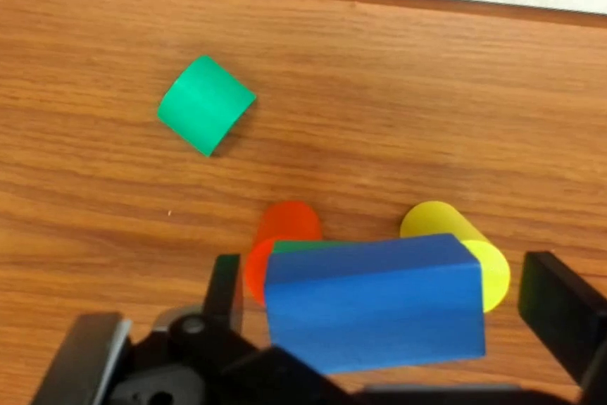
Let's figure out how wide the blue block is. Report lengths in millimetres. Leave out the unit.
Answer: 40
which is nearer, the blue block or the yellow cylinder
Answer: blue block
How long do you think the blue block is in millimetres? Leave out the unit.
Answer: 64
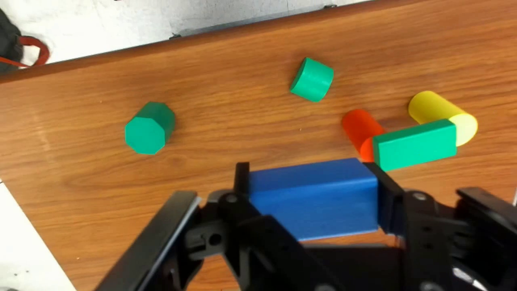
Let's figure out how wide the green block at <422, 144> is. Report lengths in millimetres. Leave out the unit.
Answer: 32
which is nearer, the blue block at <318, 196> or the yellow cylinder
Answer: blue block
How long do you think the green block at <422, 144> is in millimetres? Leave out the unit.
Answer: 67
